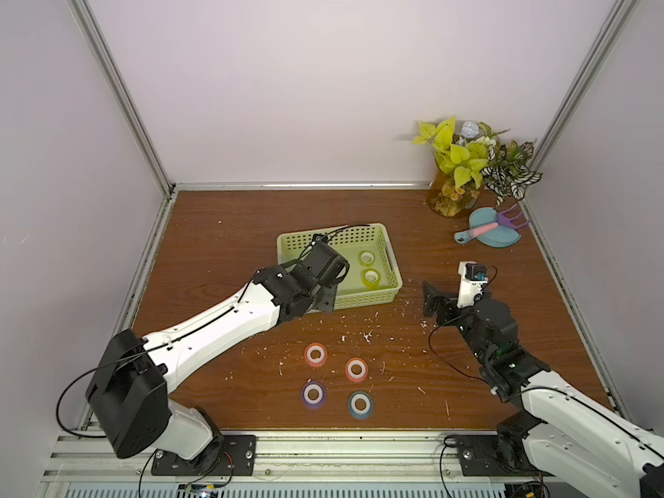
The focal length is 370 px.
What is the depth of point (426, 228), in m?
1.128
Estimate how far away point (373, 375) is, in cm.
85.3
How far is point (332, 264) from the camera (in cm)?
63.3
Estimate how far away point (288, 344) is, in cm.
89.6
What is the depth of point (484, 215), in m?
1.143
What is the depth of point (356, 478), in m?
0.731
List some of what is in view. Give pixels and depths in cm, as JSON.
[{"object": "green leafy plant", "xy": [501, 169], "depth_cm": 91.0}, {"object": "pink purple toy rake", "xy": [502, 221], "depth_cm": 113.3}, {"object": "blue tape roll", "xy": [360, 402], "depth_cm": 81.0}, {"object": "amber vase with flowers", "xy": [451, 200], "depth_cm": 109.9}]
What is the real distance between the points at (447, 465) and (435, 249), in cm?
53.2
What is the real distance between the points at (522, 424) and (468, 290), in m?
0.245
